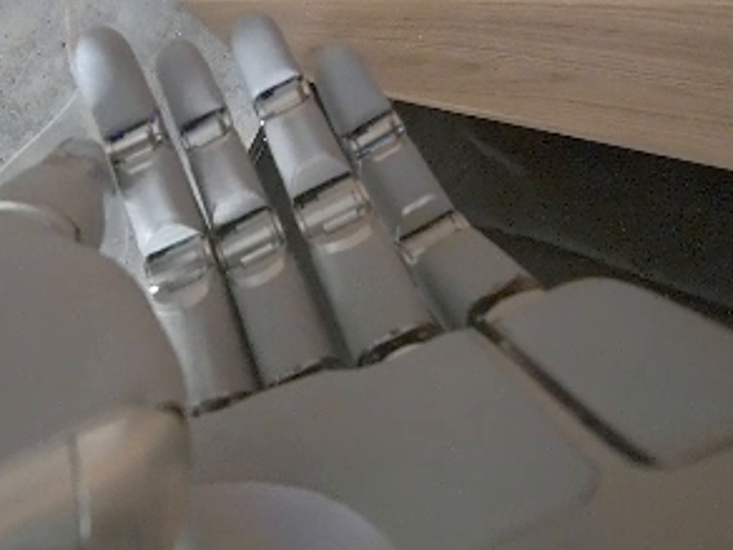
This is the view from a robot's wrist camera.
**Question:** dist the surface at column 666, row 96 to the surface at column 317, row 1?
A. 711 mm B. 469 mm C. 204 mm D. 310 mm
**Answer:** D

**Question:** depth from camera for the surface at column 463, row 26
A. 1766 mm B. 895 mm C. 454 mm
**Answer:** C

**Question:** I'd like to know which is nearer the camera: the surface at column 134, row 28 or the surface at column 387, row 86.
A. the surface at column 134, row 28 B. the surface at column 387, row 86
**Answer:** B

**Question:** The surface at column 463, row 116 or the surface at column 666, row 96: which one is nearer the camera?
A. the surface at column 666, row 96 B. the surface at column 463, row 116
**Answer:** A

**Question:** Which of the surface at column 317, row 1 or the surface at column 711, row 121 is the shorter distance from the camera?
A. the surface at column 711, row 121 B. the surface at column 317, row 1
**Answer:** A

